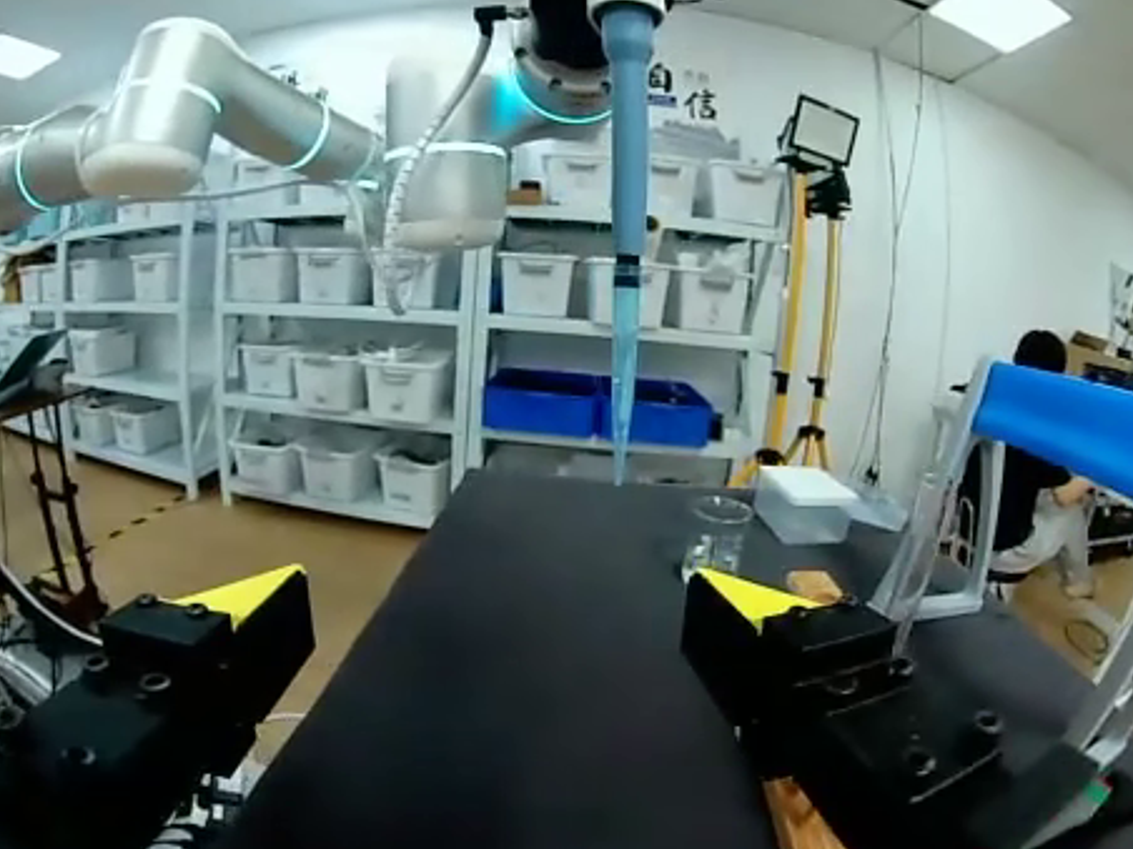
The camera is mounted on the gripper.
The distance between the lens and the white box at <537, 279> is 1.93 metres.
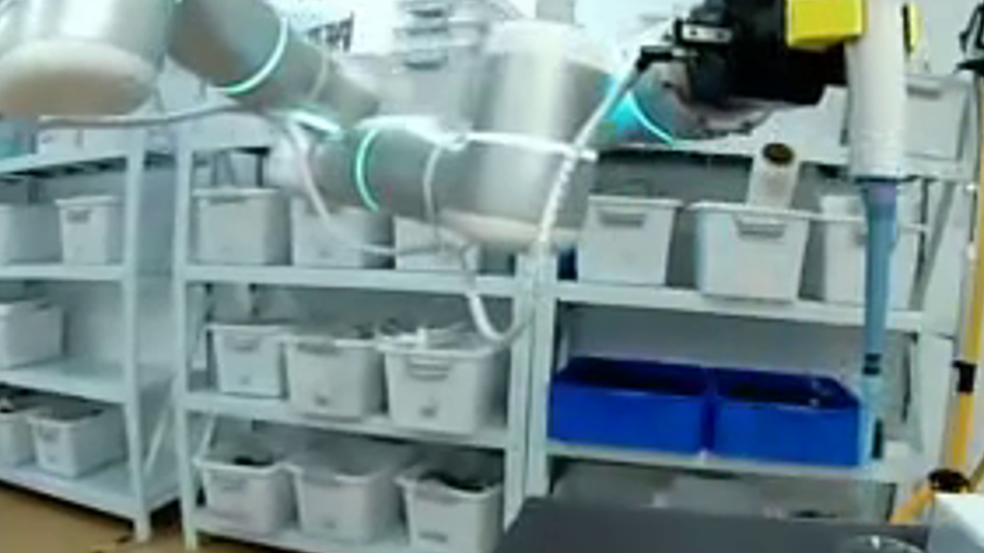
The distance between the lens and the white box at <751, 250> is 1.79 metres.
